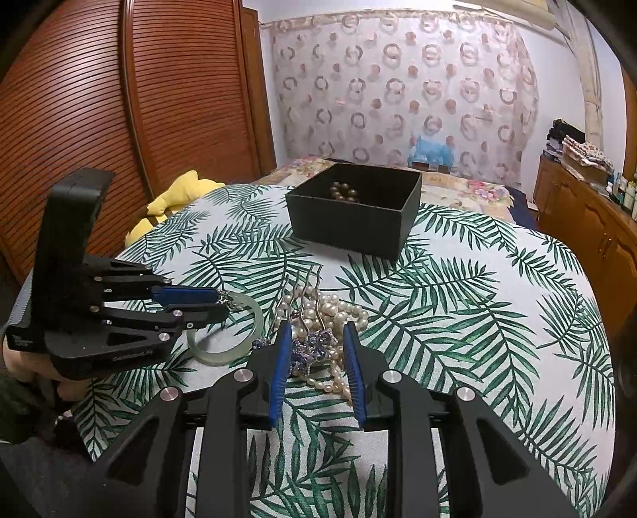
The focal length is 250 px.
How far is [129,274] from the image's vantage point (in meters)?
0.161

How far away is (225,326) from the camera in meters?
0.199

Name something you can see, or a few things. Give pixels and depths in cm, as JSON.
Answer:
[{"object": "yellow plush toy", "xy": [175, 195], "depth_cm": 65.5}, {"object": "floral bedspread", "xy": [458, 183], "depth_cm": 113.0}, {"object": "curtain", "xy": [398, 80], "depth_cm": 145.2}, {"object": "open black box", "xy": [350, 227], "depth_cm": 24.0}]

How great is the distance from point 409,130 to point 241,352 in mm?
2110

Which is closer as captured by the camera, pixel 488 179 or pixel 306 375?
pixel 306 375

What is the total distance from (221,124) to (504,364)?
1379 mm

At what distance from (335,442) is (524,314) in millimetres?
194

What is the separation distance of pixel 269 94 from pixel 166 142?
5.357ft

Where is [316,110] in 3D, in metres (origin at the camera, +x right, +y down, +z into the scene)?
(-0.009, -1.430, 1.893)

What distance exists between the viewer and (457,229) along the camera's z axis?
0.885 ft

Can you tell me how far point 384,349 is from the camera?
0.166 m

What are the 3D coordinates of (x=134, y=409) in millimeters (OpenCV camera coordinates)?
(-148, 113, 132)

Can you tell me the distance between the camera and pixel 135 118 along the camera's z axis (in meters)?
0.613

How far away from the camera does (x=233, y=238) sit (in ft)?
1.020

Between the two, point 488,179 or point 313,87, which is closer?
point 488,179

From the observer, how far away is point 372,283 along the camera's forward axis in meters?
0.220

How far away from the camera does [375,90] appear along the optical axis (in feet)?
5.191

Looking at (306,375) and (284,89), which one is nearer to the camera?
(306,375)
